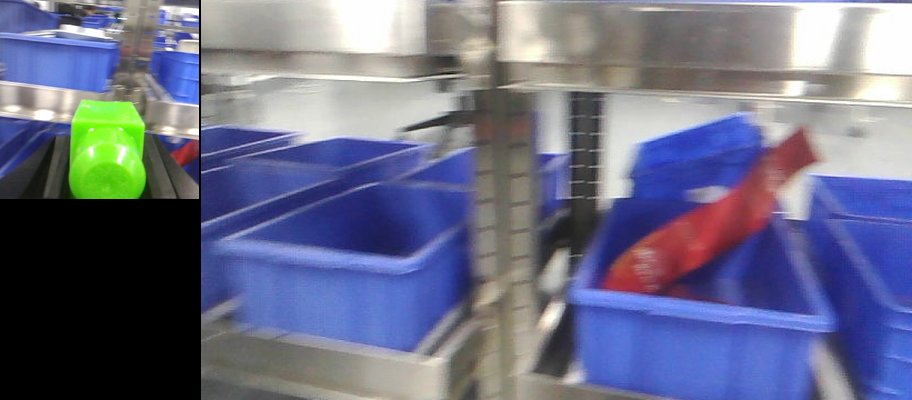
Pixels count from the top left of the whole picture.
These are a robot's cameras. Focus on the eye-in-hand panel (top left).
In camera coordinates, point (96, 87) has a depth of 62 centimeters.
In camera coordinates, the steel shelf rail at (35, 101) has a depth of 63 centimeters.
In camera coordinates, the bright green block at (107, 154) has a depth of 8 centimeters.
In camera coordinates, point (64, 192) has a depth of 9 centimeters.
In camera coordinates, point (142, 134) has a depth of 9 centimeters.
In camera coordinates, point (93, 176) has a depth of 8 centimeters.
